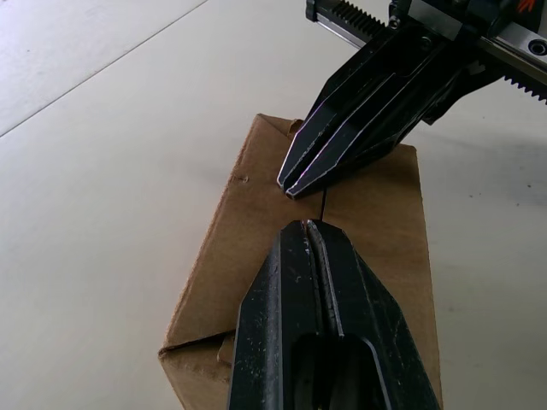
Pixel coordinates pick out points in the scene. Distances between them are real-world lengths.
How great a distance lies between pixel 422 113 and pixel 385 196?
31mm

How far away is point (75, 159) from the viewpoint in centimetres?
19.9

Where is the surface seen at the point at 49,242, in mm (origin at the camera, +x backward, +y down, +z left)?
(-162, 20, 111)

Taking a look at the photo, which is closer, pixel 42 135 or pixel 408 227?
pixel 408 227

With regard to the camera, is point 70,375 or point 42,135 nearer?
point 70,375

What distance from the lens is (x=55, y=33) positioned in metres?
0.289

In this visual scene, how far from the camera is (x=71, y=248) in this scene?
16.1cm

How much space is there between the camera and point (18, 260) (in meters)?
0.153

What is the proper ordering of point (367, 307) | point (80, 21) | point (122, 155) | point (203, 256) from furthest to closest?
point (80, 21) > point (122, 155) > point (203, 256) > point (367, 307)

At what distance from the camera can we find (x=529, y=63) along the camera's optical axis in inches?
4.14

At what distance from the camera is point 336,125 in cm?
11.7

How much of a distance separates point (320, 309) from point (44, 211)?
0.565 feet

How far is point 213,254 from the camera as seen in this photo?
97 mm

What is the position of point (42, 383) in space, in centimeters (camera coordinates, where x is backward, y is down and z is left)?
(-12.1, 6.8, 8.6)

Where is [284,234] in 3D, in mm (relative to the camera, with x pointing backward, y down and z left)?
(-89, 9, -2)

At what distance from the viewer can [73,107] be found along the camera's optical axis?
9.01 inches

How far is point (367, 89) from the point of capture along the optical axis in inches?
4.68

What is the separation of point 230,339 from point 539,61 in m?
0.123

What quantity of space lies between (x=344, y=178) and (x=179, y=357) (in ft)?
0.249

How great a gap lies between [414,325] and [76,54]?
31.4 centimetres

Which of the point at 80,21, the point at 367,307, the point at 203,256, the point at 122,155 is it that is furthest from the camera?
the point at 80,21

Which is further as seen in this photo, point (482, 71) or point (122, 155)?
point (122, 155)

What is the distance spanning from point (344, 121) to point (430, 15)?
48mm
